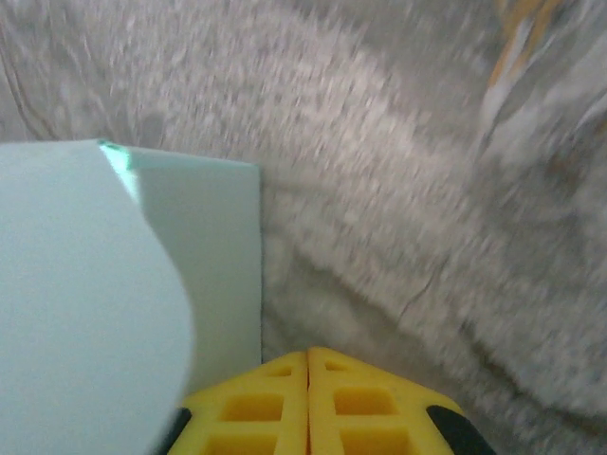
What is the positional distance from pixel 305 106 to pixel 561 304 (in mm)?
66

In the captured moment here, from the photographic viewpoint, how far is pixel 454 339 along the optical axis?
7.7cm

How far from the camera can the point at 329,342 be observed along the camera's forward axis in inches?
3.64

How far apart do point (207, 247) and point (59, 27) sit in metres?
0.109

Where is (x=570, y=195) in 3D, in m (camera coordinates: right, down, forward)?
(0.046, -0.006, 0.064)

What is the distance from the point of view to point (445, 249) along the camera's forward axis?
76 millimetres

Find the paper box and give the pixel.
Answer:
(84,303)

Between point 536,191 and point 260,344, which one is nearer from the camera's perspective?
point 536,191

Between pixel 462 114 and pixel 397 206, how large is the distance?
0.072 feet

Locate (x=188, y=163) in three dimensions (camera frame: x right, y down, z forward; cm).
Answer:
(-2.3, -1.3, 7.4)

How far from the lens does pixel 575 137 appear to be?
6.3 centimetres

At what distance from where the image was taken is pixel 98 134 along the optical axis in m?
0.126

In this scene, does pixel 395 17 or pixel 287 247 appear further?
pixel 287 247

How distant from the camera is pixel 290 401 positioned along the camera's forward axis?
0.220 feet

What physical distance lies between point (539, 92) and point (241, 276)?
7.3 cm

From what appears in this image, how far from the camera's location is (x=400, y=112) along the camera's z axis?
0.250 feet

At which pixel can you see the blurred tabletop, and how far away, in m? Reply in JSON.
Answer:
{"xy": [427, 190], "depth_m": 0.076}

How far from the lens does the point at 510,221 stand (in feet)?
0.227
